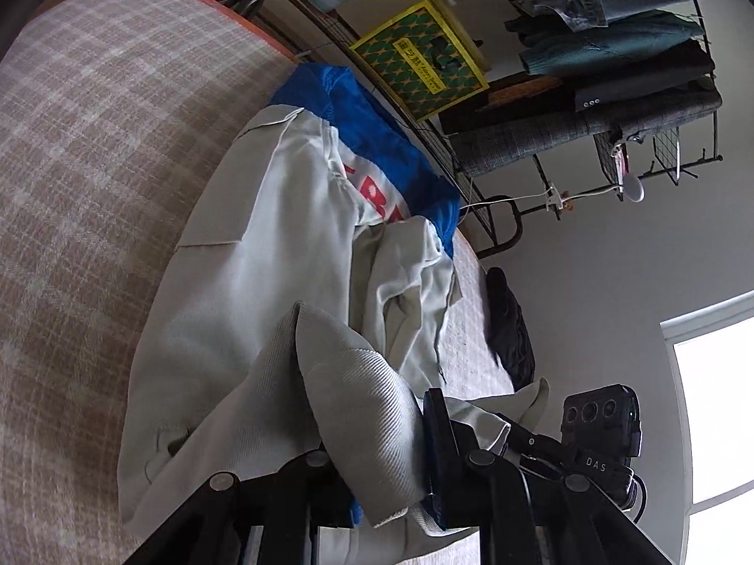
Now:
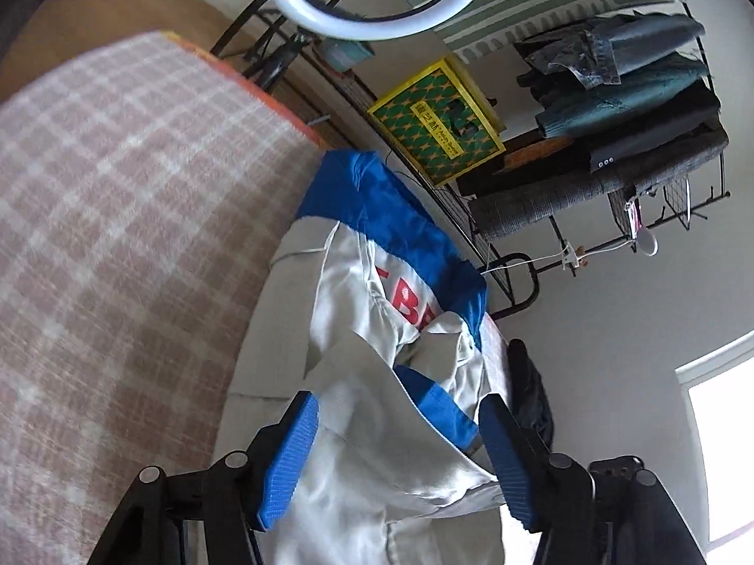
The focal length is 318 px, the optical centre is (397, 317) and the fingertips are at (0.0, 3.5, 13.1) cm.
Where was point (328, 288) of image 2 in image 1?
[285, 155]
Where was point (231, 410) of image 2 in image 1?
[173, 264]
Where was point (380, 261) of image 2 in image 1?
[348, 159]
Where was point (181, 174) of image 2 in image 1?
[156, 74]
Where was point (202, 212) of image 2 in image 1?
[172, 102]
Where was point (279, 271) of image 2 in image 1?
[238, 143]
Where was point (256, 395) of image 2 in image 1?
[199, 244]
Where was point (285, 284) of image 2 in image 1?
[243, 152]
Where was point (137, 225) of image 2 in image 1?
[111, 111]
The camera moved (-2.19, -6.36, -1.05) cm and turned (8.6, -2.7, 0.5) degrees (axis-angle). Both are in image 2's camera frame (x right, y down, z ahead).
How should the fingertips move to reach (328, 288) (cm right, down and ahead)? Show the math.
Same point in image 1: (285, 155)
Lens distortion: too large to triangulate
Estimated depth ≈ 21.6 cm
Right of the camera = (x − centre x) × depth / focal length = (328 − 397) × 21.6 / 318 = -4.7 cm
Down from the camera = (y − centre y) × depth / focal length = (288 − 317) × 21.6 / 318 = -2.0 cm
From the fingertips = (right, down, depth) − fingertips = (-4.7, -2.0, 21.6) − (0.0, 3.5, 13.1) = (-4.7, -5.5, 8.5) cm
Between the fingers? no
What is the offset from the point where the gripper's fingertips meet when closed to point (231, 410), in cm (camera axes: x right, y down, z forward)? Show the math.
Same point in image 1: (173, 264)
Lens distortion: too large to triangulate
Estimated depth ≈ 16.4 cm
Right of the camera ≈ -9.8 cm
Down from the camera ≈ 5.5 cm
From the fingertips = (right, down, depth) − fingertips = (-9.8, 5.5, 16.4) − (0.0, 3.5, 13.1) = (-9.8, 2.0, 3.3) cm
Between the fingers? no
